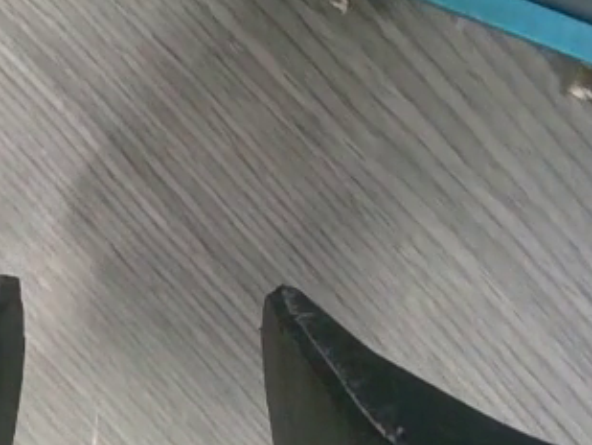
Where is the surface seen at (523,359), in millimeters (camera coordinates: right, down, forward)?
(45, 28, 179)

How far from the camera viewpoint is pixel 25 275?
171 mm

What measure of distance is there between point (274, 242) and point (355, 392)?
0.259 ft

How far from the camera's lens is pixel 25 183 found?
166mm

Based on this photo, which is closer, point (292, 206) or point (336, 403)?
point (336, 403)

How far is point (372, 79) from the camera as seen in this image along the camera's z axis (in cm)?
16.4

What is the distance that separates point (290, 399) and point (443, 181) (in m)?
0.068

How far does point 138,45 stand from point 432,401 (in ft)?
0.317

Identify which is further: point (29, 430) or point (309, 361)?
point (29, 430)

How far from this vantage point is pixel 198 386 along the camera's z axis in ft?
0.585

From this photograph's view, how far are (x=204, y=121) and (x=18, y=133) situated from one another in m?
0.038

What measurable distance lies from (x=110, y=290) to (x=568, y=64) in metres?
0.097

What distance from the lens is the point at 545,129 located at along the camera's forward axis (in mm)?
167

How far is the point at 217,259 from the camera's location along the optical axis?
17.2cm

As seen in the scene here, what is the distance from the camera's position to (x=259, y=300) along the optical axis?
0.174 meters

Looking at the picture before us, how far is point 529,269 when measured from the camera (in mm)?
174

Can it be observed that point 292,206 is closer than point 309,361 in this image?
No

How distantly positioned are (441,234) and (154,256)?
5.8 cm

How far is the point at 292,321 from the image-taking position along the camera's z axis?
121 mm

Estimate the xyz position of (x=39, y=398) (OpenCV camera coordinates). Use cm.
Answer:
(-5.7, 3.9, 17.8)

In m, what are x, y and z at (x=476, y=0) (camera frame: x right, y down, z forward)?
(0.024, -0.031, 0.119)
